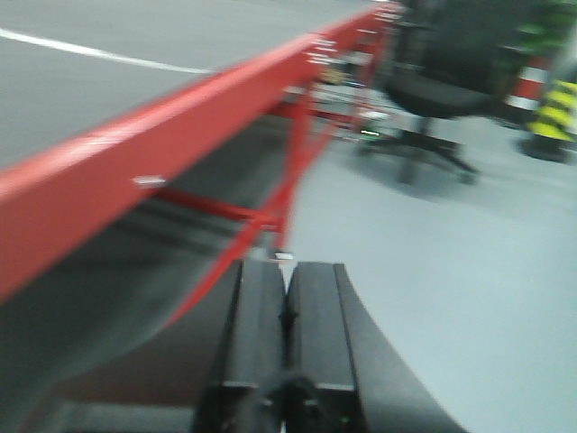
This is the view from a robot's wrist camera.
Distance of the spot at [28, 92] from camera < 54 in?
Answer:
yes
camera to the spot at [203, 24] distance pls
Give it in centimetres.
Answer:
Roughly 110.9 cm from the viewpoint.
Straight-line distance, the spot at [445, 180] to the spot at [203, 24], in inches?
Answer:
Just about 64.9 in.
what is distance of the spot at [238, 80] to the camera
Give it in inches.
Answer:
About 28.5 in.
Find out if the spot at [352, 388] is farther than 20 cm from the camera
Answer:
no
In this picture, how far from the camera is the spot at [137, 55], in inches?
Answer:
About 30.7 in from the camera.
